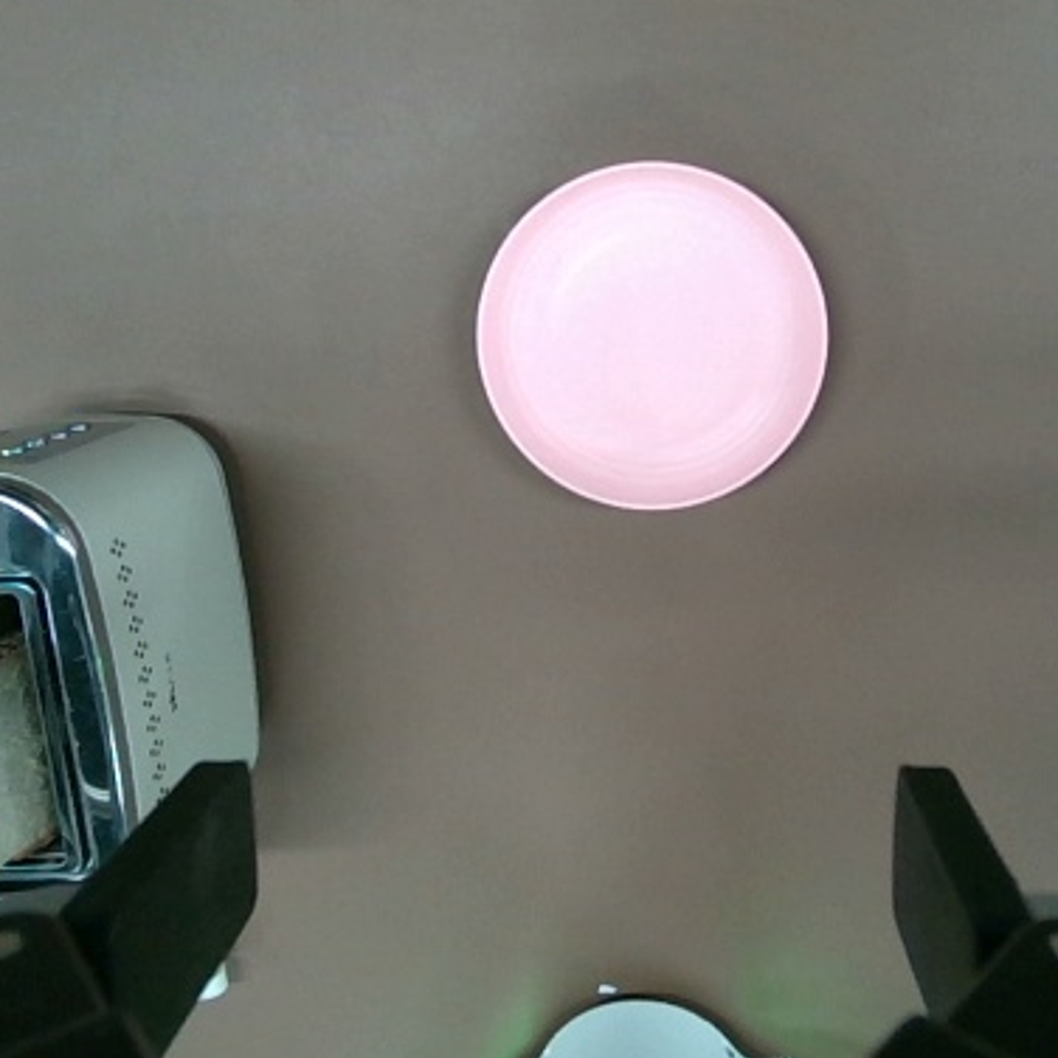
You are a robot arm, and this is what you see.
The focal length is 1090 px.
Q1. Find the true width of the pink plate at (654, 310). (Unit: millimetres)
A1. 197 mm.

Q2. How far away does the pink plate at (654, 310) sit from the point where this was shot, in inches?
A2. 24.9 in.

